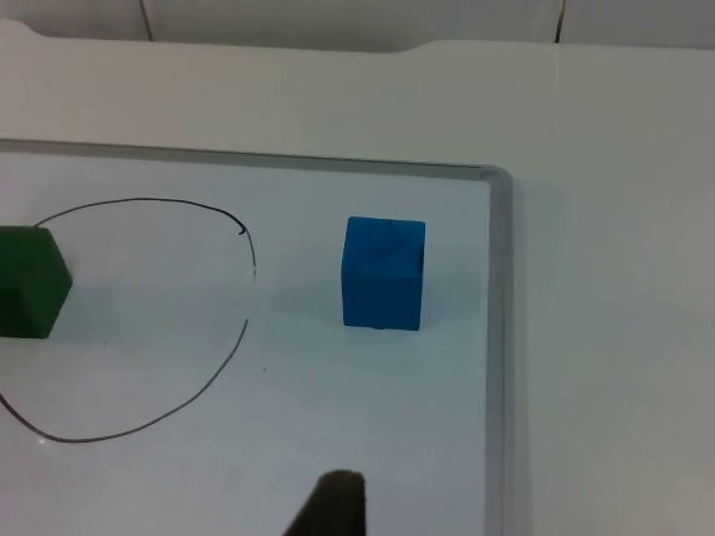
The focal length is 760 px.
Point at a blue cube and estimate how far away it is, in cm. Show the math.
Pixel: (382, 272)
Opposite edges: (378, 329), (385, 219)
Size in the image = sqrt((385 - 378)^2 + (329 - 219)^2) = 110 px
True size: about 6.8 cm
Depth = focal length * true size / size in the image = 760 * 6.8 / 110 = 47.0 cm
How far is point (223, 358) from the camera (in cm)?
46.2
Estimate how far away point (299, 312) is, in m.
0.487
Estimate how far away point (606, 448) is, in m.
0.426
